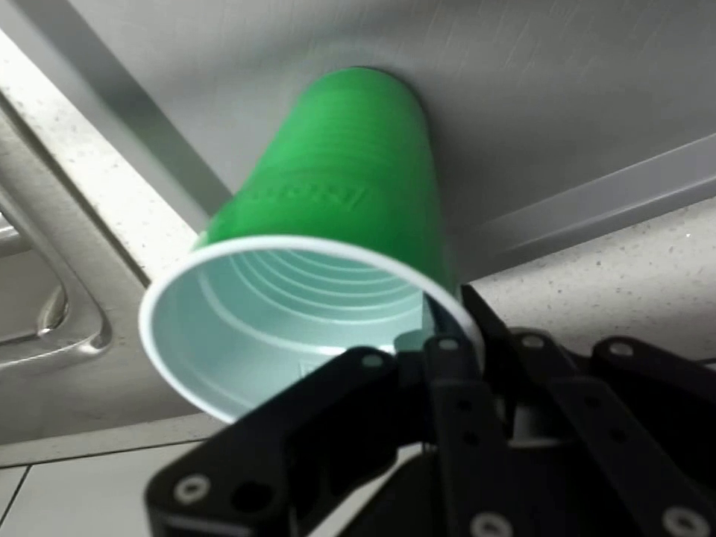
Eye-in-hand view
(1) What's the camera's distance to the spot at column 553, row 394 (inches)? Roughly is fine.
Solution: 4 in
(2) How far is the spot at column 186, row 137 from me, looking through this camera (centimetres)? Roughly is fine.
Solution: 24 cm
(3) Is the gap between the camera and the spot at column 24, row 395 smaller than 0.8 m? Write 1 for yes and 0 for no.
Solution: 1
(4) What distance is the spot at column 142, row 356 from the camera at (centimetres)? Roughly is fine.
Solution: 34 cm
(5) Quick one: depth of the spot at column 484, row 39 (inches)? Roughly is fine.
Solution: 8 in
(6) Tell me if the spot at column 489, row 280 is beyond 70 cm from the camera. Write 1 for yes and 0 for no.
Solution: 0
